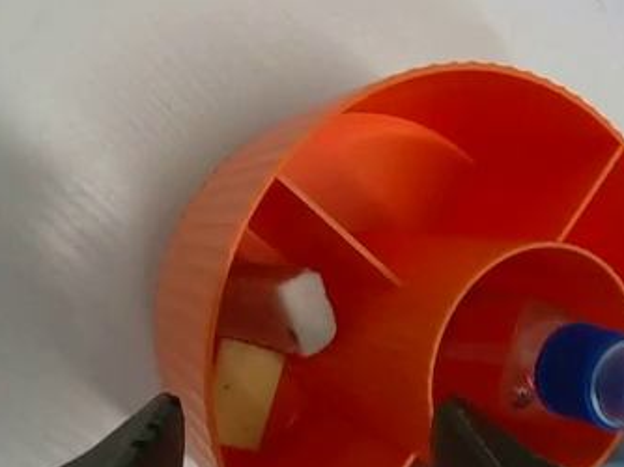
Considering only the image's vertical axis, the way the orange tub located at (454, 195) lies from the tan eraser block located at (247, 372) is up.
For the tan eraser block located at (247, 372) to get to the orange tub located at (454, 195), it must be dragged across the image to the right.
